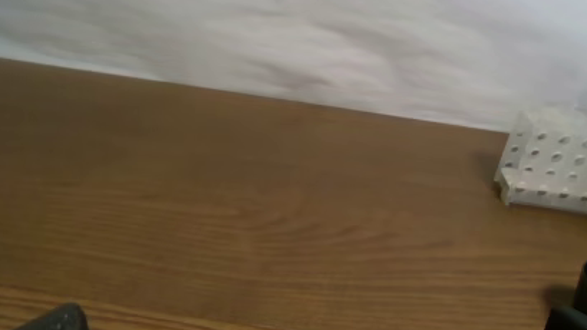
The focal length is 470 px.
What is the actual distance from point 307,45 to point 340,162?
0.599ft

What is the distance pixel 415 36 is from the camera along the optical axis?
0.58 meters

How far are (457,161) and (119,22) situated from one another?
1.534 ft

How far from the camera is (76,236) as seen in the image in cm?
36.9

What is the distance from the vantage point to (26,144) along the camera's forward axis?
47.9cm

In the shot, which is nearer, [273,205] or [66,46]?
[273,205]

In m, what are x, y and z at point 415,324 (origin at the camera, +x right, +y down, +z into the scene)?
(0.086, 0.112, 0.322)

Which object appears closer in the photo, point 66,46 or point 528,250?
point 528,250

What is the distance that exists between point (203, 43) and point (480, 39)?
14.02 inches

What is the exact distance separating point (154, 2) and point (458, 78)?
0.41 meters

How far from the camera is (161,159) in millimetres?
479

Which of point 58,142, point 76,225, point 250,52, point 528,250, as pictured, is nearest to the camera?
point 76,225

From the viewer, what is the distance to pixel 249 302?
327 mm

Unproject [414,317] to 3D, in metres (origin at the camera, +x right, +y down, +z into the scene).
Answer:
(0.086, 0.109, 0.329)

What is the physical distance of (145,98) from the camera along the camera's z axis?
60.1 cm

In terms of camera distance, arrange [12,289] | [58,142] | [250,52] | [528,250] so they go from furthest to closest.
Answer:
1. [250,52]
2. [58,142]
3. [528,250]
4. [12,289]

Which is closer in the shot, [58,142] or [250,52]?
[58,142]

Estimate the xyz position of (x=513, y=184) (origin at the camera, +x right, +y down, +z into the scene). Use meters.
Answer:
(0.223, 0.020, 0.463)

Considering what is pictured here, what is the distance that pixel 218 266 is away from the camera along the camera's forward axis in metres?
0.36

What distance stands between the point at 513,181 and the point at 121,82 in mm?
507

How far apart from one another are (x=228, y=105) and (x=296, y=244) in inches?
11.04

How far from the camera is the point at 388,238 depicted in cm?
40.3

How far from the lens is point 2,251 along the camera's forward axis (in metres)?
0.35
